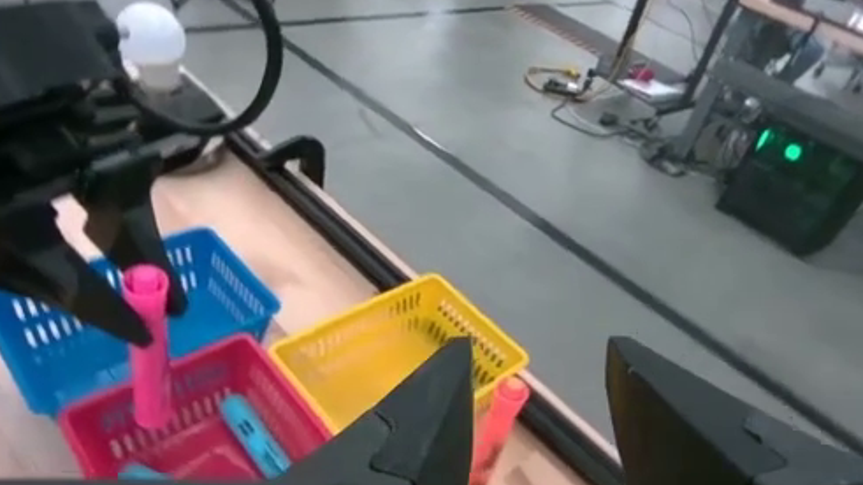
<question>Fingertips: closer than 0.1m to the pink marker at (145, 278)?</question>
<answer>No</answer>
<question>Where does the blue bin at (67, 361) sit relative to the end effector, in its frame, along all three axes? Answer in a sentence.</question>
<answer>In the tool frame, the blue bin at (67, 361) is offset from the fingertips by 0.303m to the left, 0.150m down and 0.246m forward.</answer>
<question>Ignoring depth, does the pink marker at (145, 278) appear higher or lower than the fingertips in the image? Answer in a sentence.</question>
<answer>The pink marker at (145, 278) is higher in the image.</answer>
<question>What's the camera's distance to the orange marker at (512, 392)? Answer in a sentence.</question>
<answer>The estimated depth of the orange marker at (512, 392) from the camera is 0.317m.</answer>
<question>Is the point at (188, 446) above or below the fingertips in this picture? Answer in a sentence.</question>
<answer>In the picture, the point at (188, 446) is below the fingertips.</answer>
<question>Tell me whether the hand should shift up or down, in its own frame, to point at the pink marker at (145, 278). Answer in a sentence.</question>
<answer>To aim directly at the pink marker at (145, 278), the end effector must shift, in its own frame, down.</answer>
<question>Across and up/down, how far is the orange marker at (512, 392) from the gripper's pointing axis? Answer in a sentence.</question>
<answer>The sideways and vertical offset from the gripper's axis to the orange marker at (512, 392) is 0.004m to the right and 0.126m down.</answer>
